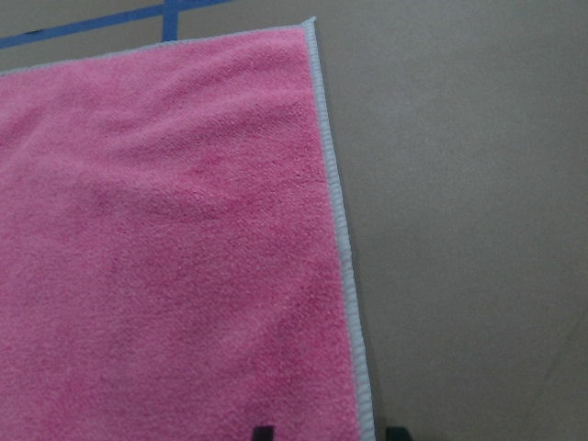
Operator: Please report the distance between the lens and the surface at (x=413, y=95).
a: 10 centimetres
b: 22 centimetres
Robot: b
Operator: Say which is nearer to the lens: the surface at (x=198, y=154) or the surface at (x=224, y=27).
a: the surface at (x=198, y=154)
b: the surface at (x=224, y=27)
Robot: a
Operator: How far is the surface at (x=224, y=27) to the surface at (x=413, y=95)?
a: 6 centimetres
b: 12 centimetres
c: 2 centimetres
d: 3 centimetres
Robot: b
Operator: How far away from the viewer does the surface at (x=288, y=38) sit?
a: 81 centimetres
b: 44 centimetres
c: 24 centimetres
Robot: c
Operator: If I'm looking through this camera, how far away is the surface at (x=105, y=390)?
a: 5 centimetres
b: 17 centimetres
c: 9 centimetres
d: 3 centimetres
Robot: b
Operator: What's the depth of the surface at (x=220, y=74) in this frame?
a: 9 centimetres
b: 5 centimetres
c: 24 centimetres
d: 14 centimetres
Robot: c
